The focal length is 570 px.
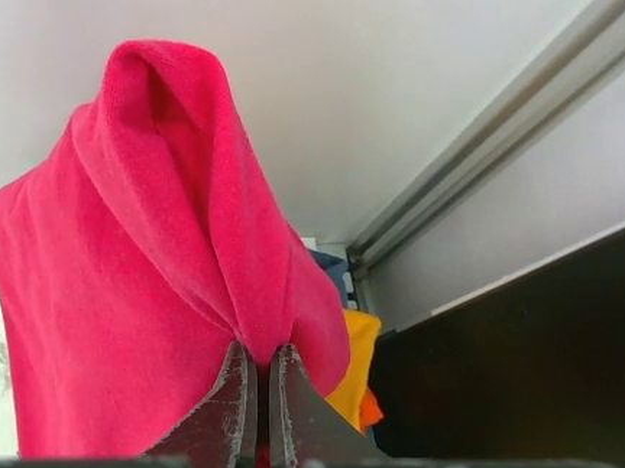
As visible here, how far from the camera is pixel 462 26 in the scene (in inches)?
12.47

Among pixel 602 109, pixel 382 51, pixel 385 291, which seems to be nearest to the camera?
pixel 382 51

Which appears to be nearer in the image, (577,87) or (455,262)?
(577,87)

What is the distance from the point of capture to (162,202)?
0.14m

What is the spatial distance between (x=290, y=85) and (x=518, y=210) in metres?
0.18

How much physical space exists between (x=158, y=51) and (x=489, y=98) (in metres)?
0.29

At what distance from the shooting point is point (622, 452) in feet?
0.97

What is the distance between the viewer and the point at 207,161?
0.457 ft

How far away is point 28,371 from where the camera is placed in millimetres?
226

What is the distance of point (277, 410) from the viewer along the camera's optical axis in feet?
0.32

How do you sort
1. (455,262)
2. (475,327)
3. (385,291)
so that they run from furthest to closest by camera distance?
(385,291) → (455,262) → (475,327)

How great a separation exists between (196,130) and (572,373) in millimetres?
272

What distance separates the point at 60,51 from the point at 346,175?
23.0 cm

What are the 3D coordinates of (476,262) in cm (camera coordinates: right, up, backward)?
(12.3, -2.2, -43.4)

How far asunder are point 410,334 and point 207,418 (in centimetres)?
35.6

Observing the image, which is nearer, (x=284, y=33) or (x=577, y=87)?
(x=284, y=33)

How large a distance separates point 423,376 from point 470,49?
0.23 m

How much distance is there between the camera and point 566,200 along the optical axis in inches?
14.30

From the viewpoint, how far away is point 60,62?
11.12 inches

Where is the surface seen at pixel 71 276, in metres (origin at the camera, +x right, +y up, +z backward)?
(-0.078, -0.014, -0.178)

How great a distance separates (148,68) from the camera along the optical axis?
5.57 inches

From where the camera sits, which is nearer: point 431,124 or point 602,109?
point 602,109

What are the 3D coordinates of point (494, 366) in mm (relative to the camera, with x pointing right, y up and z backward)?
(117, -86, -367)
